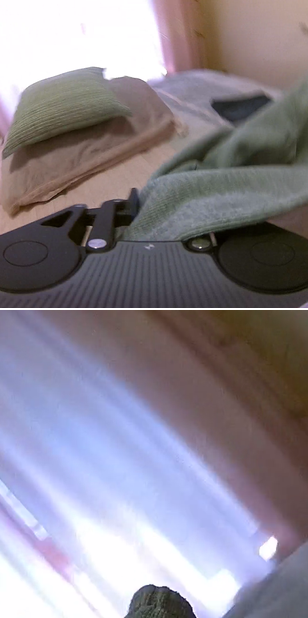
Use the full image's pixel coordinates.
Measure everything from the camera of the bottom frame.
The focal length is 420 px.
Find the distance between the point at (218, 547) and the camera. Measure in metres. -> Around 1.57 m.
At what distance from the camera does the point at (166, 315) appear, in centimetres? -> 164 cm or so.
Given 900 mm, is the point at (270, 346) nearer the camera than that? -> no
